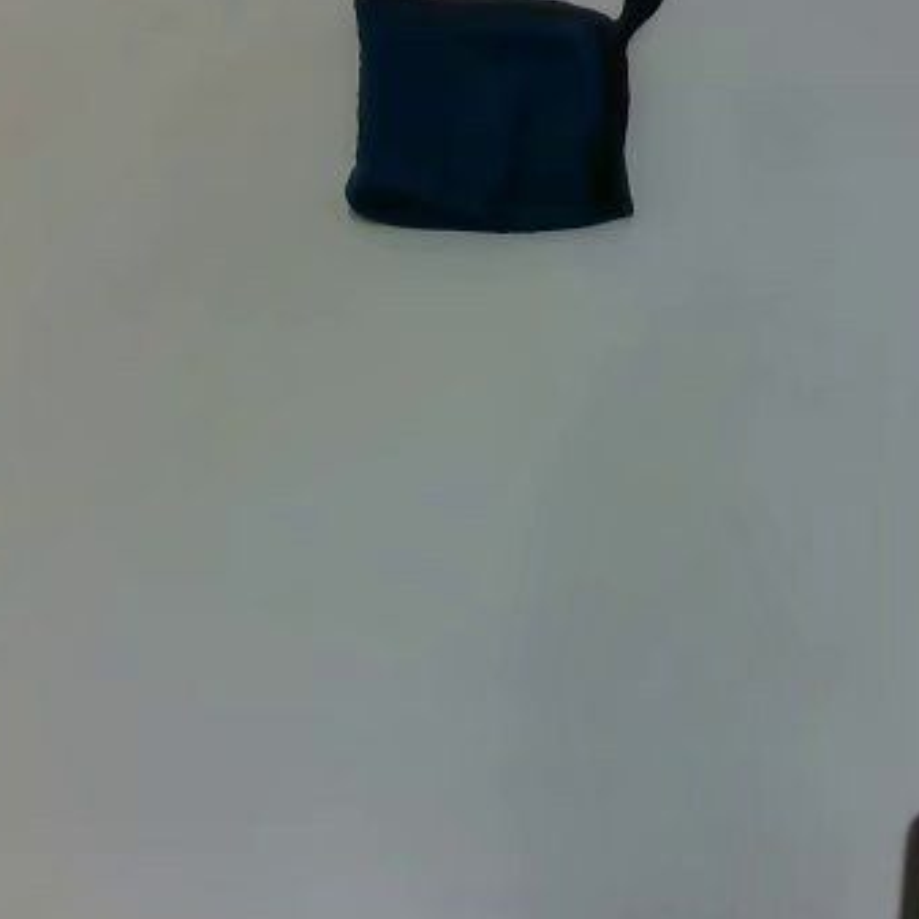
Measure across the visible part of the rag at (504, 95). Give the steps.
True size ≈ 10.5 cm
Opposite edges: (358, 90), (630, 101)
Apparent size = sqrt((630 - 358)^2 + (101 - 90)^2) = 272 px
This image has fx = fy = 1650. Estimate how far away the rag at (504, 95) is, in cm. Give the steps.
Depth = focal length * true size / apparent size = 1650 * 10.5 / 272 = 63.7 cm
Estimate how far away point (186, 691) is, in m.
0.510
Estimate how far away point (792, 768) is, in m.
0.496
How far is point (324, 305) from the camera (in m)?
0.591
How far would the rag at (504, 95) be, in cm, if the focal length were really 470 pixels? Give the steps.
Depth = focal length * true size / apparent size = 470 * 10.5 / 272 = 18.1 cm
